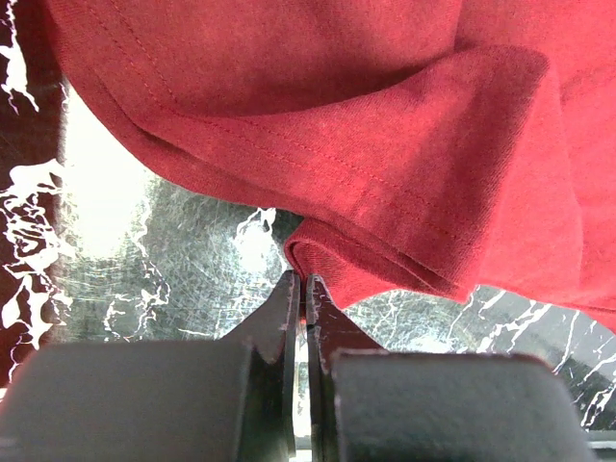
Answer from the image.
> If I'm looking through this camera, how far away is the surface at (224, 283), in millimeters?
187 millimeters
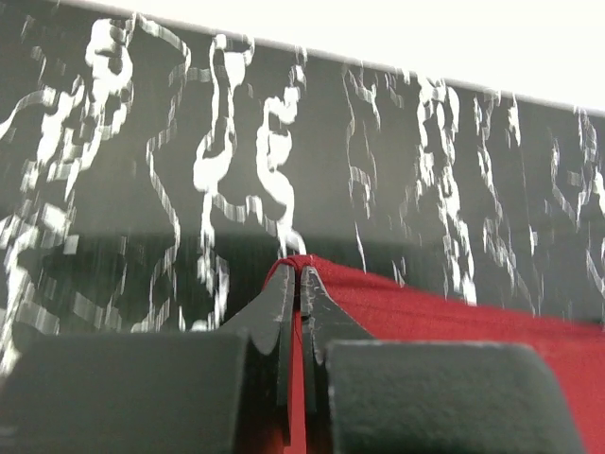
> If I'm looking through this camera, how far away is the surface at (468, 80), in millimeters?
311 millimeters
